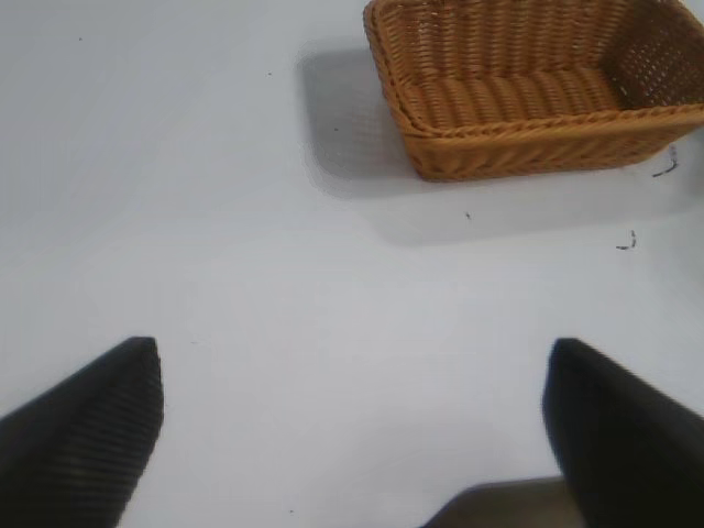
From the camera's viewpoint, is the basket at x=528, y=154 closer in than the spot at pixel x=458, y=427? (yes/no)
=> no
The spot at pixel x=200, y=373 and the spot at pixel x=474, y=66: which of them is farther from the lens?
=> the spot at pixel x=474, y=66
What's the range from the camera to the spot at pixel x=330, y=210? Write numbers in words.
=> forty-two centimetres
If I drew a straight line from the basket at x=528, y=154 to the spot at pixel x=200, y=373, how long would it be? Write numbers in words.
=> twenty-seven centimetres
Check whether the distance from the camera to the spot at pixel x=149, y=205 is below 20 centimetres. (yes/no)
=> no
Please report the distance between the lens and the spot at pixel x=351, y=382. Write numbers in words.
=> thirty-four centimetres
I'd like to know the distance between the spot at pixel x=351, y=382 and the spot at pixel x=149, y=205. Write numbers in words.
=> twenty centimetres
